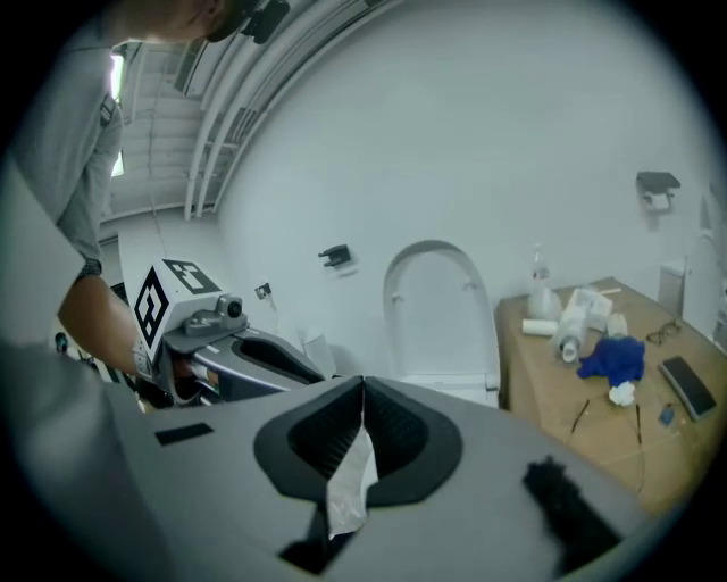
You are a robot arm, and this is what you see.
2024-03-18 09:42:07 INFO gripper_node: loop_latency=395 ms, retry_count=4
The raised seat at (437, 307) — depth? roughly 56.4cm
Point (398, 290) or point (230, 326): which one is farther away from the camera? point (398, 290)
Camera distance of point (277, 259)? roughly 142.5cm
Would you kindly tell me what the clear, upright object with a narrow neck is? A clear plastic bottle.
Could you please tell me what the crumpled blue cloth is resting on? The crumpled blue cloth is resting on top of a brown cardboard box.
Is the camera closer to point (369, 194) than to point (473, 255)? no
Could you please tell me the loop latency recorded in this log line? The recorded loop latency is 395 ms.
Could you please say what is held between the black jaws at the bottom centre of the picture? It is a small, crumpled piece of white material that looks like paper or tissue.
